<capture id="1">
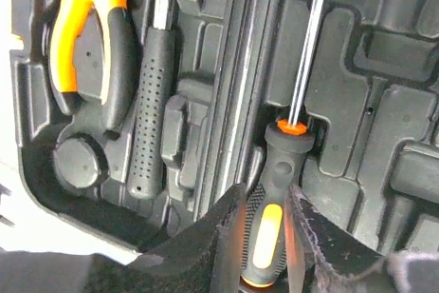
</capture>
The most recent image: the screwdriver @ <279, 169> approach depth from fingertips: 35 millimetres
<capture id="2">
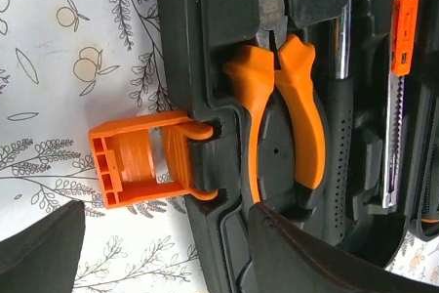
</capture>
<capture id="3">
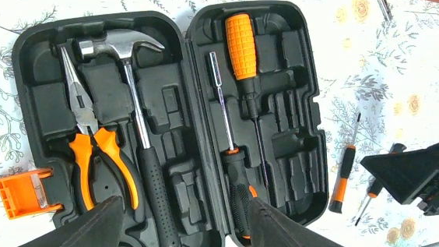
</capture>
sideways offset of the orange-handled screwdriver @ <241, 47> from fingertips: 54 millimetres to the right
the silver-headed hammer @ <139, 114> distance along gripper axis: 127 millimetres
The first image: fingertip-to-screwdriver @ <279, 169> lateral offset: 8 millimetres to the right
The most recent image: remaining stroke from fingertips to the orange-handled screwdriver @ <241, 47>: 200 millimetres
